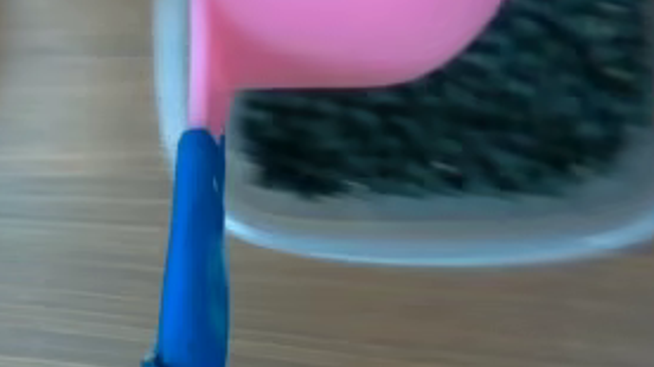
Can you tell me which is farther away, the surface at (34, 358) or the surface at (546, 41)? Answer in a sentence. The surface at (34, 358) lies farther out.
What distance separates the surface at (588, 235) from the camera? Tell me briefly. 23.1 cm.
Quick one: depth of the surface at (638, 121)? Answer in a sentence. It's about 25.5 cm away.
